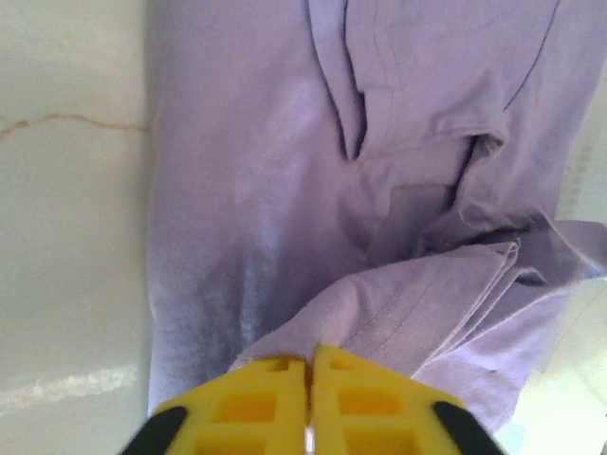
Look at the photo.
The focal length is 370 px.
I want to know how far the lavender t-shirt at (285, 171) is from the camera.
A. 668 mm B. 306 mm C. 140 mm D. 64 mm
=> C. 140 mm
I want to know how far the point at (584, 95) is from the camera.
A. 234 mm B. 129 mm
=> A. 234 mm
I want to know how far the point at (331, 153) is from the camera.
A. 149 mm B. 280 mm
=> A. 149 mm
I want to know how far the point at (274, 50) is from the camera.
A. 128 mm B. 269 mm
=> A. 128 mm
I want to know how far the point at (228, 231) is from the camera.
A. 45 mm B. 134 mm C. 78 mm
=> B. 134 mm
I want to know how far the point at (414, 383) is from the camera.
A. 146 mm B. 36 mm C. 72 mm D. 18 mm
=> C. 72 mm
